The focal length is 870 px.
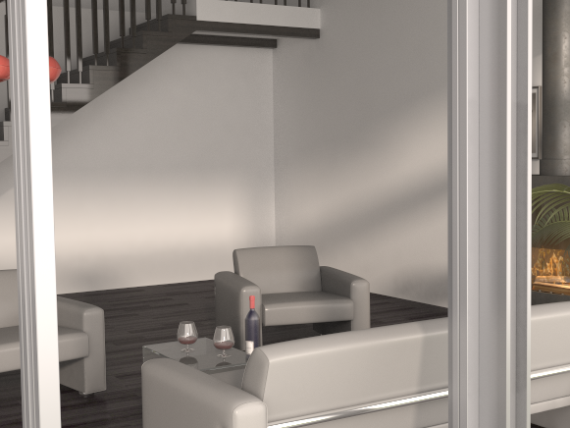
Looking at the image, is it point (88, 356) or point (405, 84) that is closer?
point (88, 356)

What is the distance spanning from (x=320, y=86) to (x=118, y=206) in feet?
8.41

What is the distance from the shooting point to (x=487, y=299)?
3056mm

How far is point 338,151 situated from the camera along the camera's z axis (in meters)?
9.31

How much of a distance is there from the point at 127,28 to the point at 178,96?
36.6 inches

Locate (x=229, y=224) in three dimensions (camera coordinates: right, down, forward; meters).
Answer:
(-0.65, 0.12, 10.13)

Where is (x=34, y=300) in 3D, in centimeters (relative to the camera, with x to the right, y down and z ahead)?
(-63, 22, 217)

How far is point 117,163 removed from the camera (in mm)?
9356

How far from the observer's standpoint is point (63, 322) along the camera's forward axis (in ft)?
17.1

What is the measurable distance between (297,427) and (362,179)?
5906 millimetres

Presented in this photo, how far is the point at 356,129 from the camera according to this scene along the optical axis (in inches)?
355

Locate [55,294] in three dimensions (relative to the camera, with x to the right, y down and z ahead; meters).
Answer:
(-0.58, 0.21, 2.19)

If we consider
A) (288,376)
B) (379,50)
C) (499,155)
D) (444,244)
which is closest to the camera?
(499,155)

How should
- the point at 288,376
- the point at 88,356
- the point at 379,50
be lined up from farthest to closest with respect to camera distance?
the point at 379,50 → the point at 88,356 → the point at 288,376

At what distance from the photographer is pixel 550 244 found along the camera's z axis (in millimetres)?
6056

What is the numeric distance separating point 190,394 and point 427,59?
18.0ft

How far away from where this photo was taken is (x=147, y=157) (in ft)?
31.3

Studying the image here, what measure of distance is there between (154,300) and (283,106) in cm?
295

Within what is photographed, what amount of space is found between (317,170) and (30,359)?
24.8 feet

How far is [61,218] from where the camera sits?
29.7 feet

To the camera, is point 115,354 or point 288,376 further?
point 115,354

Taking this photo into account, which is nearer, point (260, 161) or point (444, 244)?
point (444, 244)

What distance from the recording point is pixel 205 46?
32.4ft
